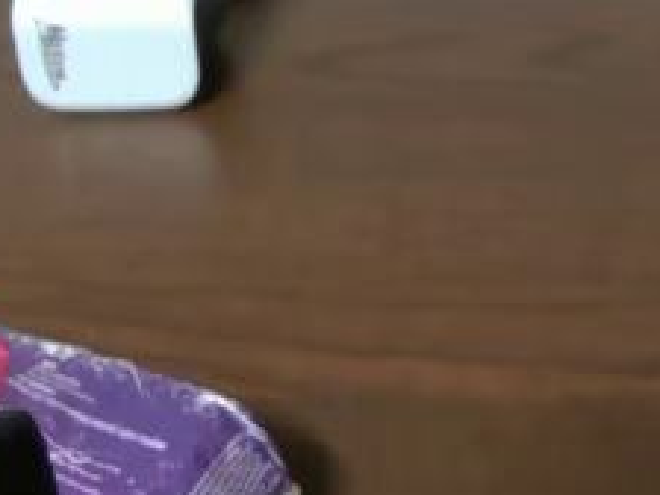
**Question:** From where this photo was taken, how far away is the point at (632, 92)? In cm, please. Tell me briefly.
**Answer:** The z-distance from the camera to the point at (632, 92) is 46.7cm.

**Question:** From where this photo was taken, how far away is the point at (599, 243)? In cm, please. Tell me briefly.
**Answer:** The z-distance from the camera to the point at (599, 243) is 37.5cm.

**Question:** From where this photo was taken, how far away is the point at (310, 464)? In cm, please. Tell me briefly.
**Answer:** The z-distance from the camera to the point at (310, 464) is 30.9cm.

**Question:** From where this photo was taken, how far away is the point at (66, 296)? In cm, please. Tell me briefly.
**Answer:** The z-distance from the camera to the point at (66, 296) is 39.2cm.

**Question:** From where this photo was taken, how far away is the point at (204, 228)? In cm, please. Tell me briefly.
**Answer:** The z-distance from the camera to the point at (204, 228) is 41.4cm.

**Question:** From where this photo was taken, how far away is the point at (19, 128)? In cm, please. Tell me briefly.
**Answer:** The z-distance from the camera to the point at (19, 128) is 50.1cm.

